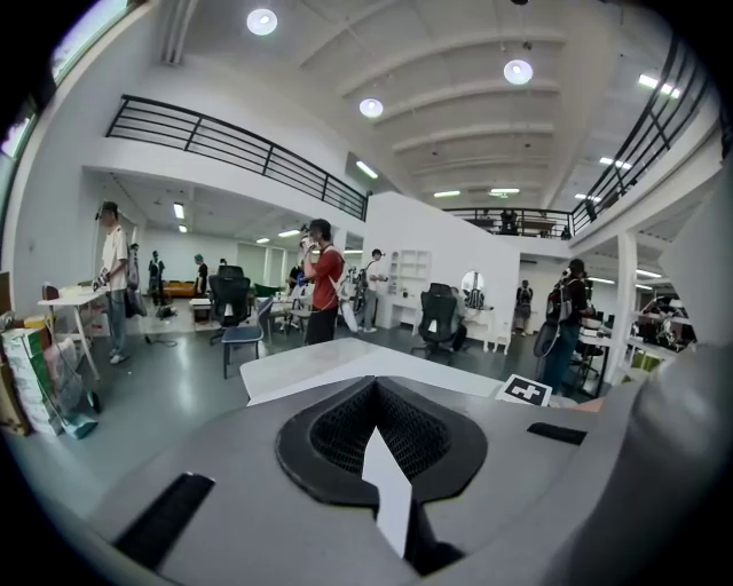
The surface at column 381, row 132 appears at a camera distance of 4.39 metres.
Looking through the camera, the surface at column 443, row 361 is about 2.32 metres away.
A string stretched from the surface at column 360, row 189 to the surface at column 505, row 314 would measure 6.23 metres.
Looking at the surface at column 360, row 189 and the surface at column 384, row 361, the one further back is the surface at column 360, row 189.
